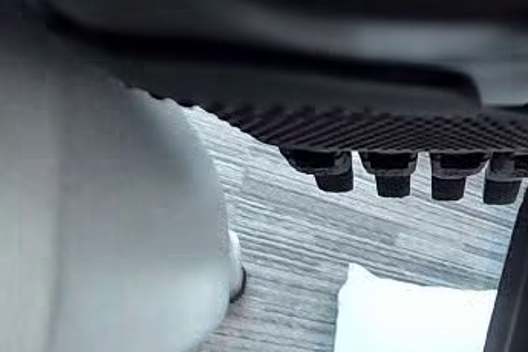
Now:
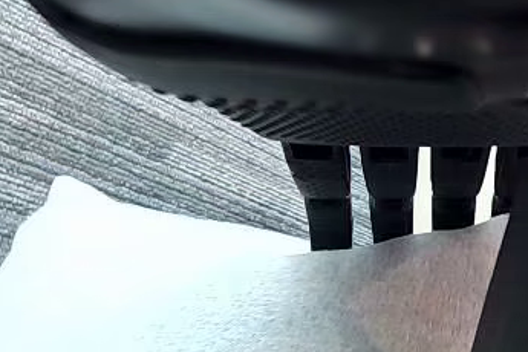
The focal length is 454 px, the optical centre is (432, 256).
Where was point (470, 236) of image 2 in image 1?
out of view
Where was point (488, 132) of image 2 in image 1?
on the gripper
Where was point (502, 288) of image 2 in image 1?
on the gripper
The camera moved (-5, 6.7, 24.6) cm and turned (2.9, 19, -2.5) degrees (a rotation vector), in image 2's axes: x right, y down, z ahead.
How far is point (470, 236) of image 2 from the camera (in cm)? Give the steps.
In image 1: out of view, so can't triangulate
Depth by eye ≈ 13.5 cm
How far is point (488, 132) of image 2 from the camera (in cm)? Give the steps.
In image 1: it moves with the camera, so can't triangulate
Depth by eye ≈ 7.2 cm
